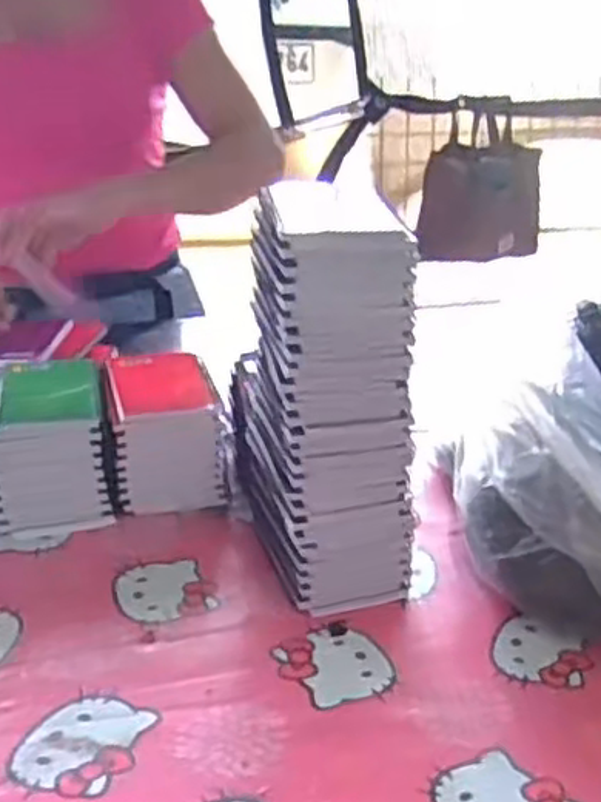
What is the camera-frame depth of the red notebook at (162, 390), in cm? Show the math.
Edges: (110, 389), (209, 377)
True size across the view ≈ 8.9 cm
Apparent size = sqrt((209 - 110)^2 + (389 - 377)^2) = 100 px
Focal length ≈ 940 px
Distance = focal length * true size / apparent size = 940 * 8.9 / 100 = 83.7 cm
